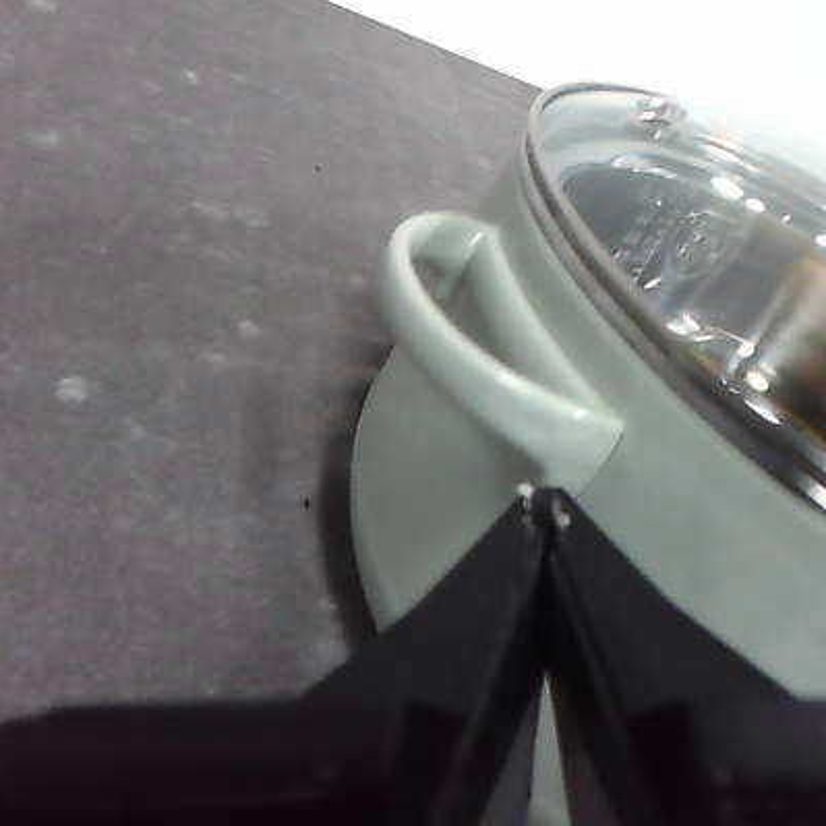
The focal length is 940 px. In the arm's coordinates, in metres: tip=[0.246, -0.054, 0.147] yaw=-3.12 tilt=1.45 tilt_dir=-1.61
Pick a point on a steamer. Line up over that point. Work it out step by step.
Steamer: pixel (735, 535)
Where the gripper would land: below the picture
Gap right in the picture ≈ 0.048 m
Gap up in the picture ≈ 0.036 m
Picture right, in the arm's axes = (cos(yaw), sin(yaw)) = (cos(-3.12), sin(-3.12)) = (-1.000, -0.022)
Picture up, in the arm's axes = (-sin(yaw), cos(yaw)) = (0.022, -1.000)
Move = gap right × picture right + gap up × picture up = 0.048 × (-1.000, -0.022) + 0.036 × (0.022, -1.000) = (-0.047, -0.037) m
New position = tip + move = (0.246, -0.054) + (-0.047, -0.037) = (0.199, -0.091) m
Distance to move = √((-0.047)² + (-0.037)²) = 0.060 m
Lined up before moving (within 0.02 m)? 0.060 ≥ 0.02, so no
